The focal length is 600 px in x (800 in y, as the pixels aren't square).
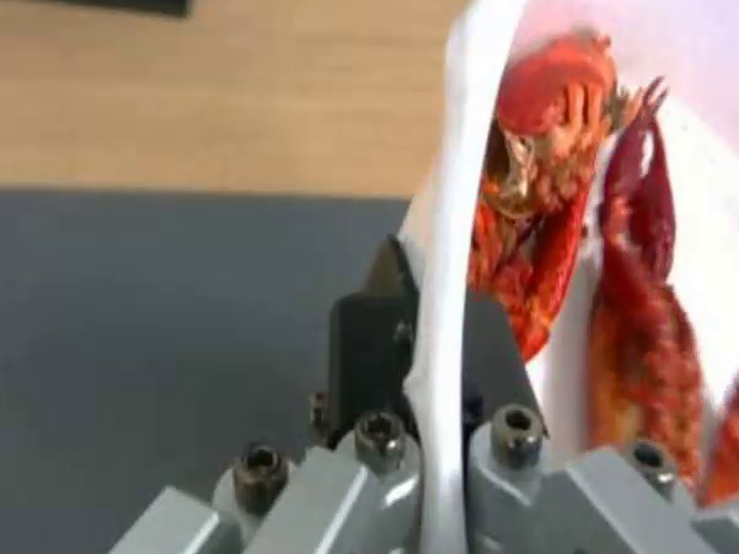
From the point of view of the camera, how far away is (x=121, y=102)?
433 millimetres

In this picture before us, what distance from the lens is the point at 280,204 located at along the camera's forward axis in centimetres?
44.2

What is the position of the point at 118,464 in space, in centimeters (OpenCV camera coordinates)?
(-14.2, 8.0, 33.4)

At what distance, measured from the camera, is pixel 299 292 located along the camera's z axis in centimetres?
41.7

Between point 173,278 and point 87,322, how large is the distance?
0.057 meters

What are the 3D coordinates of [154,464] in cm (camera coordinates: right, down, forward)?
(-12.4, 8.2, 34.0)

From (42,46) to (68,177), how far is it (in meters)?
0.093

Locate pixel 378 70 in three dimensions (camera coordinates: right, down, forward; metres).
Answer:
(0.008, -0.139, 0.537)

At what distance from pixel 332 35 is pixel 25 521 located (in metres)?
0.378

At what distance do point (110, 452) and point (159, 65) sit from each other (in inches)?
9.21

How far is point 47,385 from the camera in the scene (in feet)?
1.109

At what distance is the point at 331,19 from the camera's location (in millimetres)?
544

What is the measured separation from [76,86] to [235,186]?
0.126 m

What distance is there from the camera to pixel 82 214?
1.268 ft

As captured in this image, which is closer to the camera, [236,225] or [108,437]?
[108,437]

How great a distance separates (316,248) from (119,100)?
0.167m

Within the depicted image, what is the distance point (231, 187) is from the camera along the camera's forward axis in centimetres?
43.5

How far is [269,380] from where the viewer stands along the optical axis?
1.262 ft

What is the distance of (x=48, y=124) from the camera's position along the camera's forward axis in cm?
40.6

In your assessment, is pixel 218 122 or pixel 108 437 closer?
pixel 108 437

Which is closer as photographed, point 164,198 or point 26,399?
point 26,399
